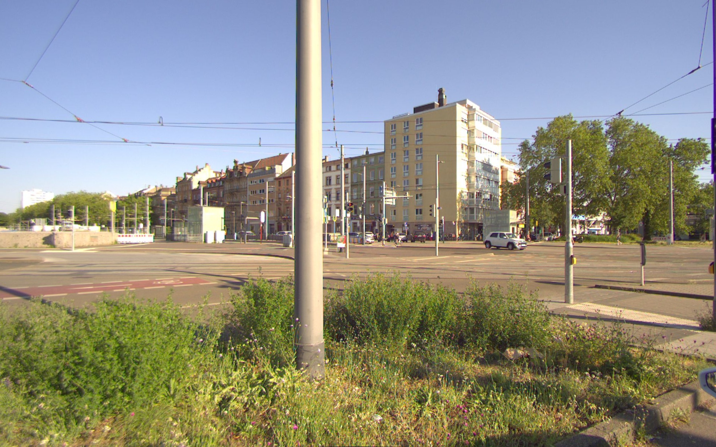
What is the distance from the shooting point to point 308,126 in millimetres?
3531

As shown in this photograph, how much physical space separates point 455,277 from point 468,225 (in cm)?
5835

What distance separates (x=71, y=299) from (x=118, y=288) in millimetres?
1265

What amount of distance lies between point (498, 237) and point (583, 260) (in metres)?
15.5

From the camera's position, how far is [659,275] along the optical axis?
12.2 m

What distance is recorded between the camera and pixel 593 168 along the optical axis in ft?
177

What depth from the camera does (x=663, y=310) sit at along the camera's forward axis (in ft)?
22.9

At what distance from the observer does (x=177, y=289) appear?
9225 mm

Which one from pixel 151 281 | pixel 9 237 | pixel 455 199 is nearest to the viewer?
pixel 151 281

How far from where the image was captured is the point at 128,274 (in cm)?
1203

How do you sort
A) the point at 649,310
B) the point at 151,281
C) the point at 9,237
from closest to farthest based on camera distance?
the point at 649,310 < the point at 151,281 < the point at 9,237

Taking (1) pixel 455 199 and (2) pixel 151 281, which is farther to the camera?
(1) pixel 455 199

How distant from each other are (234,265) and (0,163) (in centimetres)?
1642

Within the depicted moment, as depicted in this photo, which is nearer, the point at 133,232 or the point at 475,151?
the point at 133,232

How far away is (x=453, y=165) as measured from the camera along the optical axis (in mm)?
63119

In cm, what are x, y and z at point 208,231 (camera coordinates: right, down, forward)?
(-1777, 61, 4290)

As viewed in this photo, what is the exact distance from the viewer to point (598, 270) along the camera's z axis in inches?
542

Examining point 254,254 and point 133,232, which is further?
point 133,232

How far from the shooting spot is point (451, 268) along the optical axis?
14.3 metres

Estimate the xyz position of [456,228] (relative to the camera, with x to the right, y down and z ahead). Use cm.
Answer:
(1663, 37, 6373)

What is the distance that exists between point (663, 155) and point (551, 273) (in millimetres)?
59265

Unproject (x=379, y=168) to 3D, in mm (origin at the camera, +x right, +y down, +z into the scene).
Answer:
(3960, -11393, 75904)

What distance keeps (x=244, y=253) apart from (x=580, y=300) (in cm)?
1888
